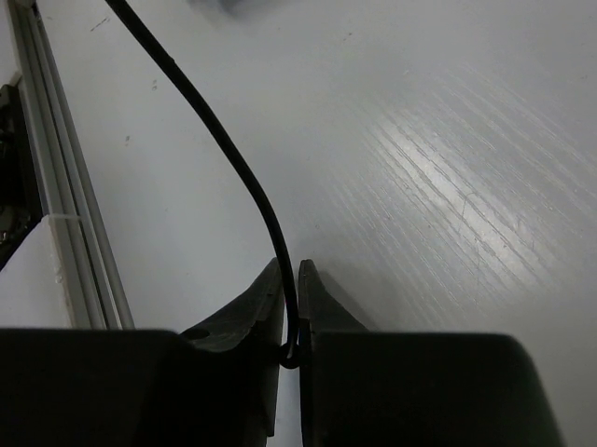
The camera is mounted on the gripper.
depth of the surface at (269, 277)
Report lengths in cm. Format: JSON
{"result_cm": 11.9}
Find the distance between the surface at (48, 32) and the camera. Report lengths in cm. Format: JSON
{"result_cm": 37.6}
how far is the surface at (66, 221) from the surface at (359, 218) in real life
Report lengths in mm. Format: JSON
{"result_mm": 234}
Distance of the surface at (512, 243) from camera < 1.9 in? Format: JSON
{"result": false}
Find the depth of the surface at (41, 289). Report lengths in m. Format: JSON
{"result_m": 0.251}
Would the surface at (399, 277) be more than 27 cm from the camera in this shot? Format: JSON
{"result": false}
